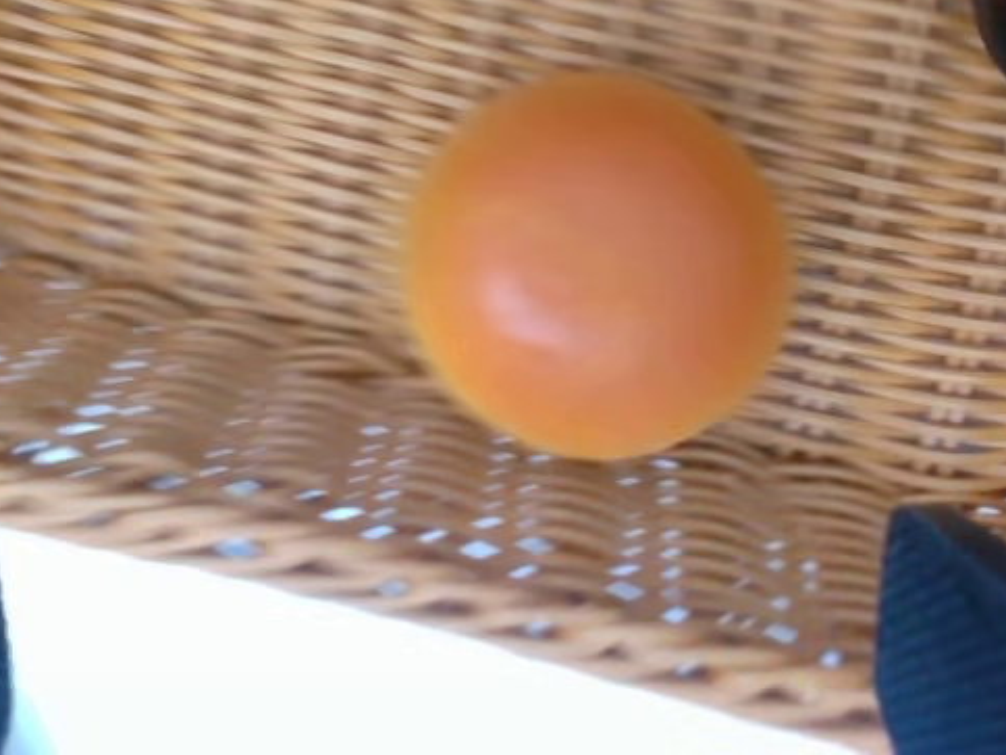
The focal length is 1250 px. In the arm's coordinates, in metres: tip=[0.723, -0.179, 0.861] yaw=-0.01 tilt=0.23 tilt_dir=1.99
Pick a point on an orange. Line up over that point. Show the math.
Orange: at (599, 250)
Where the gripper would land: (478, 330)
Error right in the image ≈ 0.021 m
Error up in the image ≈ 0.015 m
Image right, in the arm's axes = (cos(yaw), sin(yaw)) = (cos(-0.01), sin(-0.01)) = (1.000, -0.010)
Image up, in the arm's axes = (-sin(yaw), cos(yaw)) = (0.010, 1.000)
Move = error right × image right + error up × image up = 0.021 × (1.000, -0.010) + 0.015 × (0.010, 1.000) = (0.021, 0.015) m
Target = tip + move = (0.723, -0.179) + (0.021, 0.015) = (0.744, -0.164) m
Distance to move = √(0.021² + 0.015²) = 0.026 m
Lined up to begin with (within 0.02 m)? 0.026 ≥ 0.02, so no
